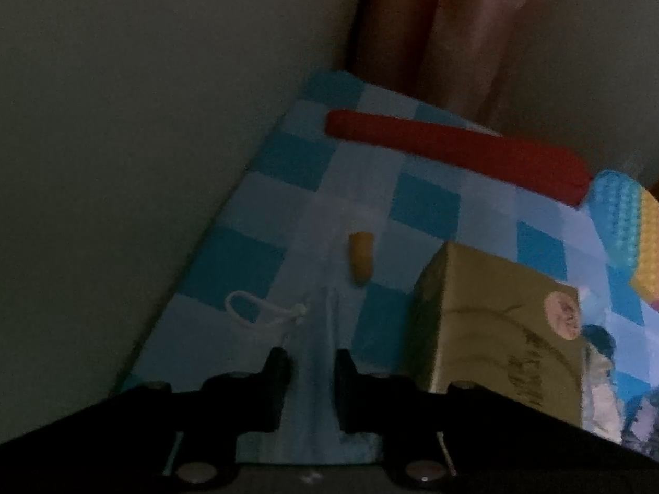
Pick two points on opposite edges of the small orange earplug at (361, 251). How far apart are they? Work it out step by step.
Physical size ≈ 3.4 cm
Opposite edges: (361, 232), (361, 285)
Apparent size = 285 − 232 = 53 px
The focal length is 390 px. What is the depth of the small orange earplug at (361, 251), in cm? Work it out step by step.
Depth = focal length × physical size / apparent size = 390 × 3.4 / 53 = 25.0 cm
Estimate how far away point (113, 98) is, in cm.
11.3
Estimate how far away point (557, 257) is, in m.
0.28
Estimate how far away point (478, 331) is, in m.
0.17
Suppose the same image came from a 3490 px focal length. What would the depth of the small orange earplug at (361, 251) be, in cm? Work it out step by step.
Depth = focal length × physical size / apparent size = 3490 × 3.4 / 53 = 223.9 cm
